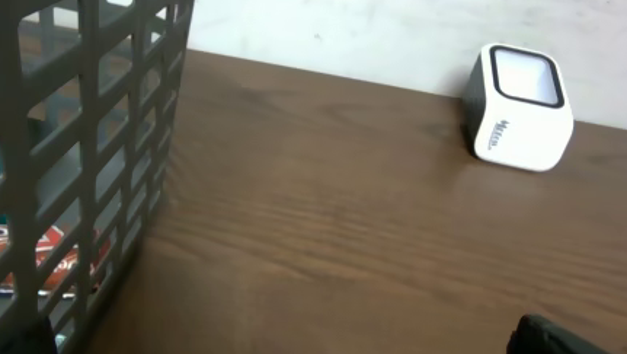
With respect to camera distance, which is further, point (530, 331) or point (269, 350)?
point (269, 350)

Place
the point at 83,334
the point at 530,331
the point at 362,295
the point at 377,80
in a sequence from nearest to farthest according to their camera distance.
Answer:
the point at 530,331 < the point at 83,334 < the point at 362,295 < the point at 377,80

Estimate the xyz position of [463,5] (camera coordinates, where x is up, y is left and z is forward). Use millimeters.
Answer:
(200, -173, 561)

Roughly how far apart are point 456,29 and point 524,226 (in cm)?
26.7

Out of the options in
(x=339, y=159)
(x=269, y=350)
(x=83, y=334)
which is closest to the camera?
(x=83, y=334)

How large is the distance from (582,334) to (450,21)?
0.377 metres

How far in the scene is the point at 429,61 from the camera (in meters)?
0.601

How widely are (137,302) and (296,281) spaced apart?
101 millimetres

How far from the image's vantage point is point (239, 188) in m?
0.380

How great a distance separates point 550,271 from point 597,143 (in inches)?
11.66

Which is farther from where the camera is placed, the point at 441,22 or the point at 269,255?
the point at 441,22

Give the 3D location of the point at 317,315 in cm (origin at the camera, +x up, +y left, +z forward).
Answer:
(-8.6, -0.2, 29.4)

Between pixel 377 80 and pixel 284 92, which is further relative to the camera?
pixel 377 80

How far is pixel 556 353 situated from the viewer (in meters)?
0.081

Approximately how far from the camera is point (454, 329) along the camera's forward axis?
0.309 meters

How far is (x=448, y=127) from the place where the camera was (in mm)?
549

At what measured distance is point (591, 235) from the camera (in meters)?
0.433

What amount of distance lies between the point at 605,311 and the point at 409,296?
0.493 feet

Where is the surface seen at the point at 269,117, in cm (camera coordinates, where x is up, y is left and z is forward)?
(6.1, 4.6, 48.5)

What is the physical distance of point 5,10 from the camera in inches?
3.86

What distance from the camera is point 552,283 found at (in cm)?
36.9

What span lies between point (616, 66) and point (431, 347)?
0.490m

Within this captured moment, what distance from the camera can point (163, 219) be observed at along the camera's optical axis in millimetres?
333
